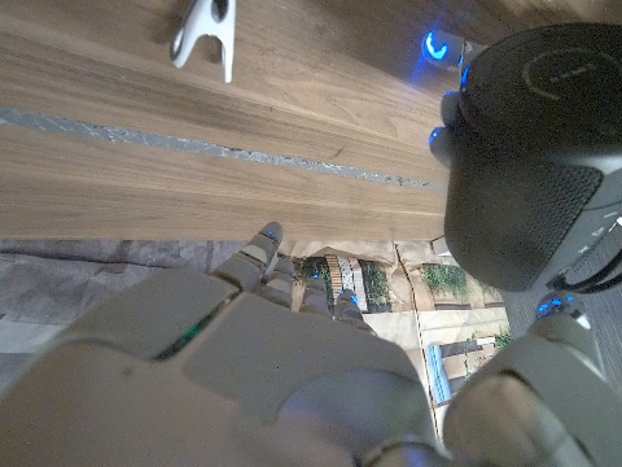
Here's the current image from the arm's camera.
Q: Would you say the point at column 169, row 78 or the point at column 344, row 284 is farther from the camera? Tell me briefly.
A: That would be the point at column 344, row 284.
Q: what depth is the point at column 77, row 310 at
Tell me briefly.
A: It's roughly 422 millimetres from the lens.
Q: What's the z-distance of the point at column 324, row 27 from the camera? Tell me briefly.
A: Close to 197 millimetres.
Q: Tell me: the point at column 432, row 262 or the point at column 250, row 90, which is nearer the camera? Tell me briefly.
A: That would be the point at column 250, row 90.
